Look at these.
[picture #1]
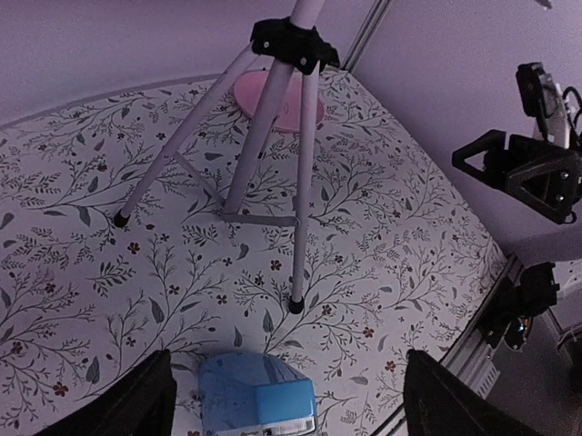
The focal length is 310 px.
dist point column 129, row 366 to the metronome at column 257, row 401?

around 224mm

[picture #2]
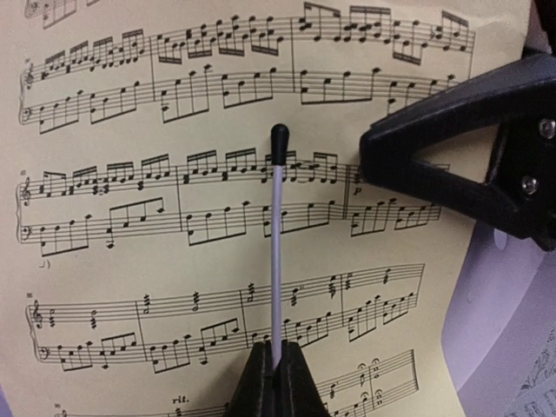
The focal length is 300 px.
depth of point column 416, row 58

around 87mm

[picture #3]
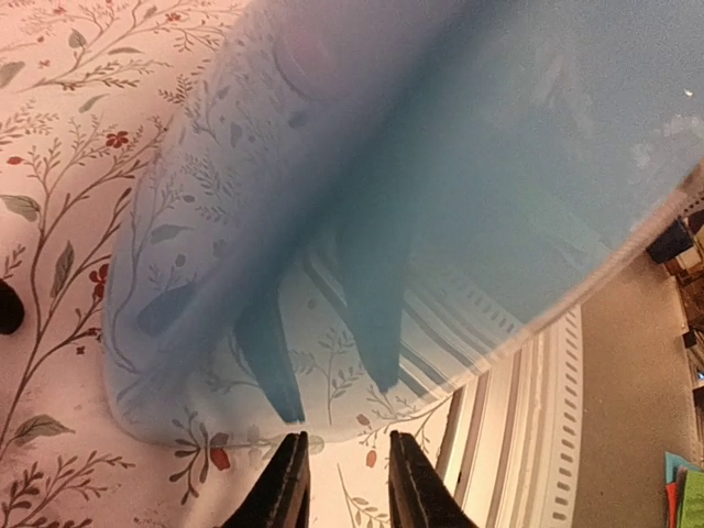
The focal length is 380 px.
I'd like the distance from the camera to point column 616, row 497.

around 214mm

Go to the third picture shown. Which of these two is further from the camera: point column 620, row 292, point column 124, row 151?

point column 620, row 292

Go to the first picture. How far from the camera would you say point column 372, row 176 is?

around 612mm

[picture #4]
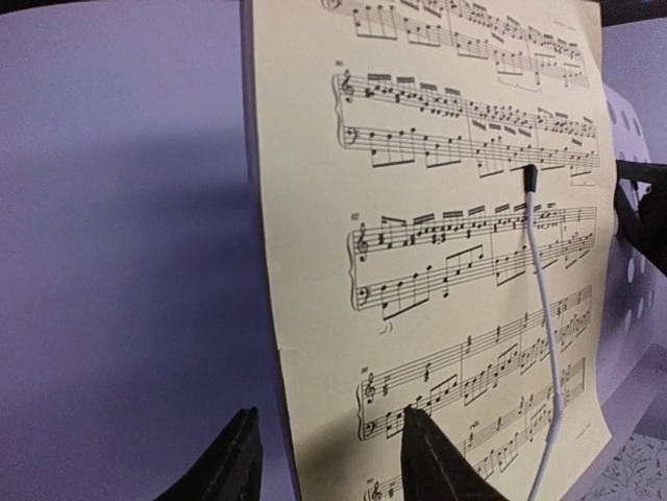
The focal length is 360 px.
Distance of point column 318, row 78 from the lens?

around 106mm

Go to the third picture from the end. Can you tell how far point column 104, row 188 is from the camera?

around 99mm

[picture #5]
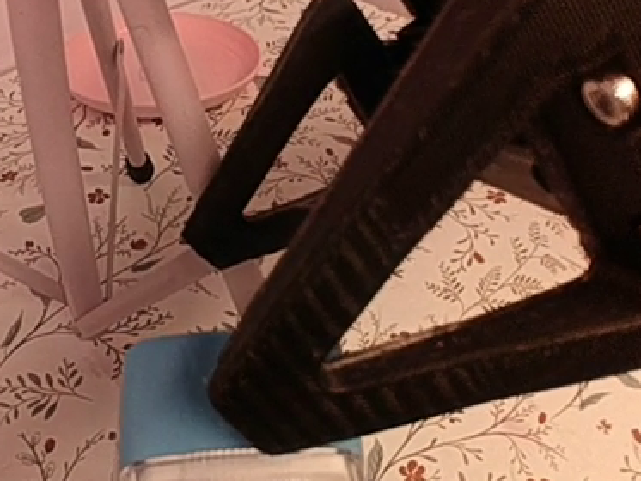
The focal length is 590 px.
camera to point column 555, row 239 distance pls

around 444mm

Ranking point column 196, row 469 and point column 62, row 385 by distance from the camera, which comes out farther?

point column 62, row 385

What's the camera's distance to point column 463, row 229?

around 435mm

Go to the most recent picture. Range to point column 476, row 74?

around 58mm

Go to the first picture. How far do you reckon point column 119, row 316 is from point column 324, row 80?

around 725mm

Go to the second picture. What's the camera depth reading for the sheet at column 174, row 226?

around 103mm

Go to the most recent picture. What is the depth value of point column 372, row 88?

around 157mm

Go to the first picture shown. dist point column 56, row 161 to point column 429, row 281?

around 669mm

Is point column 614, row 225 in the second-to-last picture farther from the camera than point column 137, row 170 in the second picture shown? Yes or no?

yes

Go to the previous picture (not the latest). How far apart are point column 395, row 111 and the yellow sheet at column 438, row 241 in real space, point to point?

around 49mm

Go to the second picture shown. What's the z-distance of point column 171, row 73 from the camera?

around 100mm

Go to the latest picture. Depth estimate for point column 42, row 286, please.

around 275mm

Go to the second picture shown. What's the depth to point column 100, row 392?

around 87mm

